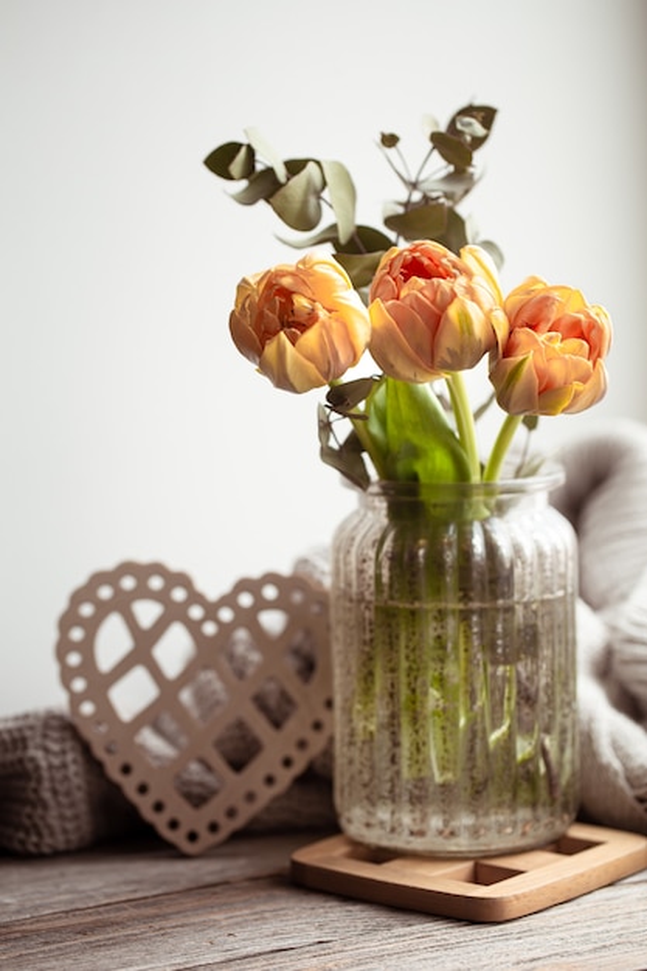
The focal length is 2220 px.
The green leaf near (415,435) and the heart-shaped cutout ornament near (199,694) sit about 0.196 m from each other.
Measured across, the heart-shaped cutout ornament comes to 0.129 m.
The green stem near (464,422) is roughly 0.007 m across.
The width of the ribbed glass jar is 0.101 m.
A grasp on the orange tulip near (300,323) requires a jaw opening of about 0.054 m.
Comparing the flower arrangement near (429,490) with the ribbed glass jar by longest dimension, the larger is the flower arrangement.
